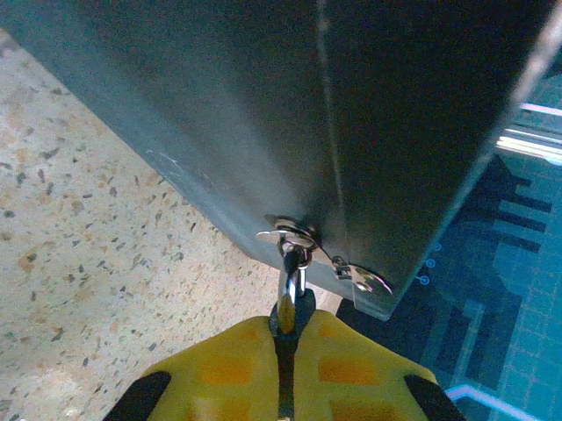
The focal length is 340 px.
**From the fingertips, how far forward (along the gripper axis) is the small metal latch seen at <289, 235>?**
1.2 cm

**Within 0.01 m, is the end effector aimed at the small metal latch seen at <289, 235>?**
no

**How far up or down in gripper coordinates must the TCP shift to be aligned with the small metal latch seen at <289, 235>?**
up by 2.5 cm

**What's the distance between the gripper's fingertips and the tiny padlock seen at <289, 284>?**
1.6 cm

